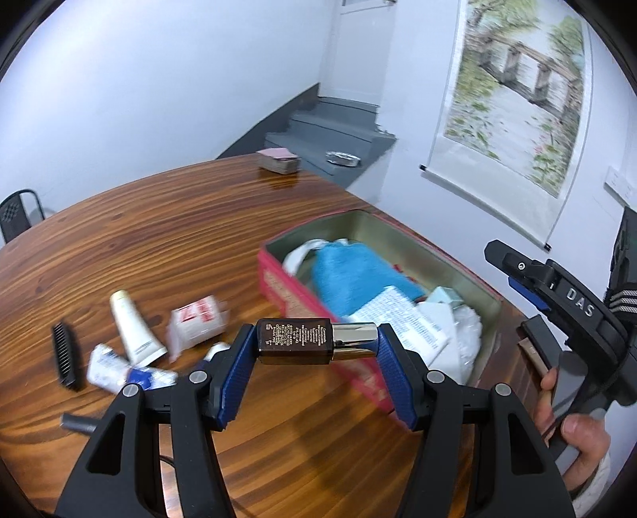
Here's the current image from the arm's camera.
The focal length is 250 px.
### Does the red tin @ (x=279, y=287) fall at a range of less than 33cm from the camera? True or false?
True.

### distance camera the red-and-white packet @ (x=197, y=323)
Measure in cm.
Looks like 19.5cm.

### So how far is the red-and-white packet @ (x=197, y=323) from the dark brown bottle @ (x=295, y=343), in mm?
It comes to 131mm.

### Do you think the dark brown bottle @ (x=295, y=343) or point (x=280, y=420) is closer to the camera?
The dark brown bottle @ (x=295, y=343) is closer.

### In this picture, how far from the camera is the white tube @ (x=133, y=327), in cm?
Roughly 19.0cm.

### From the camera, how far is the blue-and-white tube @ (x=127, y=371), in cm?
14.6cm from the camera.

